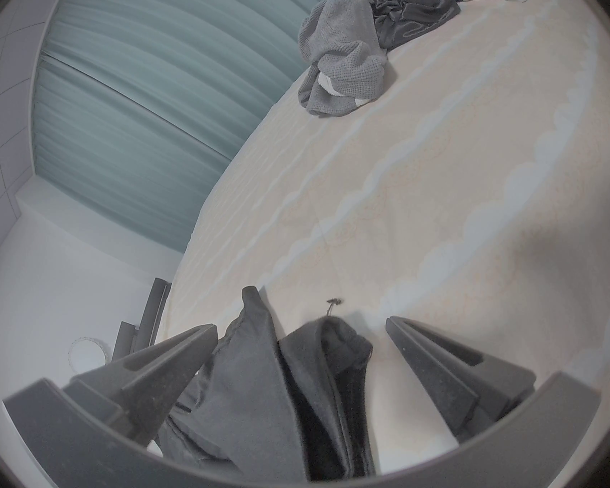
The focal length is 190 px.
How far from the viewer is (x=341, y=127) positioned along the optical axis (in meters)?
0.19

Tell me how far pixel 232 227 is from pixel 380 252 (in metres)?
0.31

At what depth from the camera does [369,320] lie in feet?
0.30

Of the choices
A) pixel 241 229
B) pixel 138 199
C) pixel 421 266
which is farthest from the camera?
pixel 138 199

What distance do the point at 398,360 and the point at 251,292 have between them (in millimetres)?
141

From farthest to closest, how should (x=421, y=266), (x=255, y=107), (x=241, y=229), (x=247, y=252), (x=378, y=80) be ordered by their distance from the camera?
(x=255, y=107) → (x=241, y=229) → (x=247, y=252) → (x=378, y=80) → (x=421, y=266)

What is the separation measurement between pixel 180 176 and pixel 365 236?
1.89 m

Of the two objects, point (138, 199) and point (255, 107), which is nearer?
point (255, 107)

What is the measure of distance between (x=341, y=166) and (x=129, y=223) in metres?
2.68

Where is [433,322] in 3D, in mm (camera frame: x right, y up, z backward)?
(57, -35, -69)

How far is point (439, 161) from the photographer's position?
9.2cm

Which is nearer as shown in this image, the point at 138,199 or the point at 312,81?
the point at 312,81

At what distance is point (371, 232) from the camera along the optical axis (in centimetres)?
11.3

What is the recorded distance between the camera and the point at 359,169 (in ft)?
0.47

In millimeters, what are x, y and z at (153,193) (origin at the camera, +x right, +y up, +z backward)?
(-1576, 511, -1543)

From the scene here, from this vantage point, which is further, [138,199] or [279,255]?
[138,199]

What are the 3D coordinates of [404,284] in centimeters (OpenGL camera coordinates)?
(5.0, -2.1, -8.6)

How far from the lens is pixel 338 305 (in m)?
0.11

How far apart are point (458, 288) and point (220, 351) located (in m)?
0.23

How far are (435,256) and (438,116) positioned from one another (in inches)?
4.09

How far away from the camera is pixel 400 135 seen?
0.12 m

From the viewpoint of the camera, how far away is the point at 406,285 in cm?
8.5

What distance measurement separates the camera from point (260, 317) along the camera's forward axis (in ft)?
0.50
